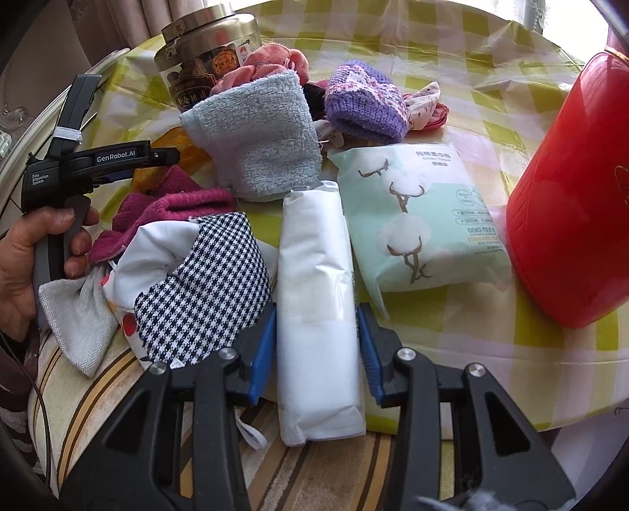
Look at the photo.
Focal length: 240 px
Q: How far does the surface at x=326, y=199 lie from the point of view of this shot?
A: 13.4 cm
Q: Which is closer to where the photo was taken from, the surface at x=477, y=122 or the surface at x=384, y=157?
A: The surface at x=384, y=157
Q: Find out if the surface at x=181, y=108 is farther than 34 cm from the camera
A: Nope
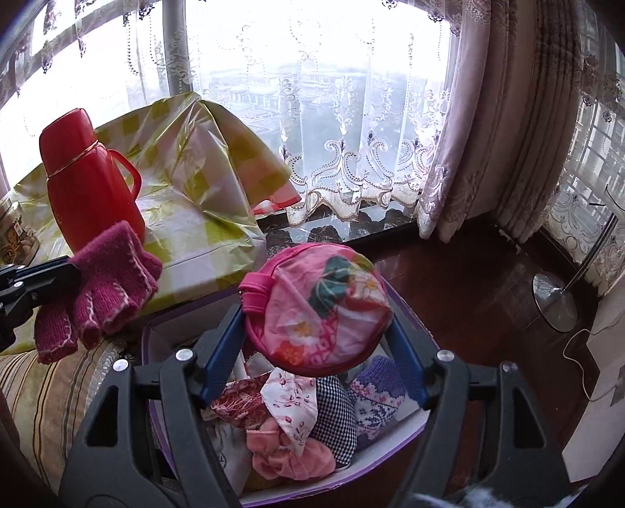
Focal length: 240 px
Q: How far does the surface at x=493, y=109 lie from the point of view of this shot?
A: 60.2 cm
Q: Which is closer to where the photo was taken from, the surface at x=126, y=187 or the surface at x=170, y=201?
A: The surface at x=126, y=187
Q: Find out if the surface at x=181, y=293 is farther than 50 cm from the camera
A: Nope
